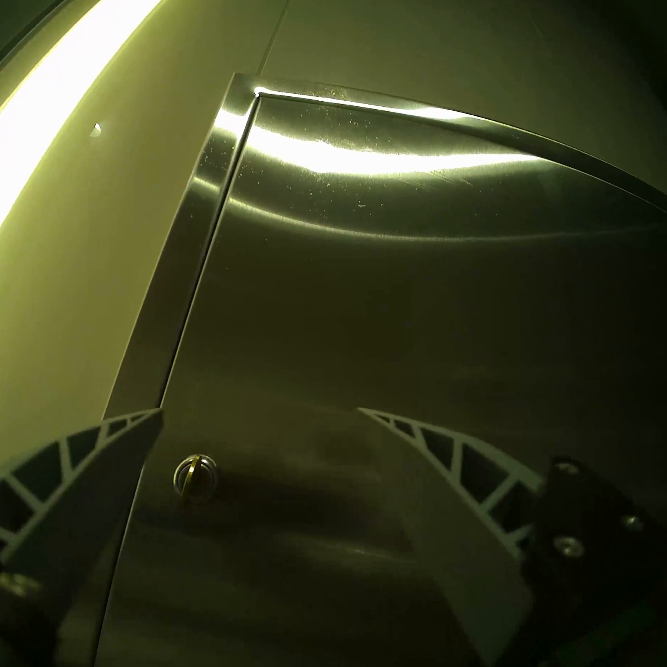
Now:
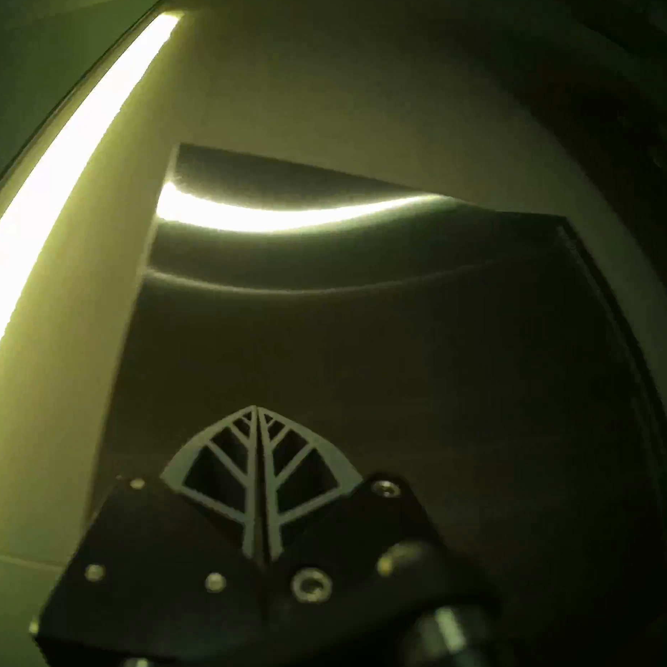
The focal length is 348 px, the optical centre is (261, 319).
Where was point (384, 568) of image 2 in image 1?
on the gripper
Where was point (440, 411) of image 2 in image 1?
[546, 397]
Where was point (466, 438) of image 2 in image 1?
[567, 437]
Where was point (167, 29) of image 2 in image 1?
out of view
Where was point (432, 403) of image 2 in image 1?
[539, 385]
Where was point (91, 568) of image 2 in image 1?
on the gripper
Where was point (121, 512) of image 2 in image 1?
on the gripper
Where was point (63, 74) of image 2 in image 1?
out of view
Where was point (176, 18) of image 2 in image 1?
out of view
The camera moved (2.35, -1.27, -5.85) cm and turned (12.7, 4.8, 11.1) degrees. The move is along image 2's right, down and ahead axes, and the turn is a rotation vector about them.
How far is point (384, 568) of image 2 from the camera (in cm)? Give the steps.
Same point in image 1: it moves with the camera, so can't triangulate
Estimated depth ≈ 5.3 cm
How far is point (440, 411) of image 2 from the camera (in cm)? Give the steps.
Same point in image 1: (546, 397)
Lens distortion: too large to triangulate
Estimated depth ≈ 22.2 cm
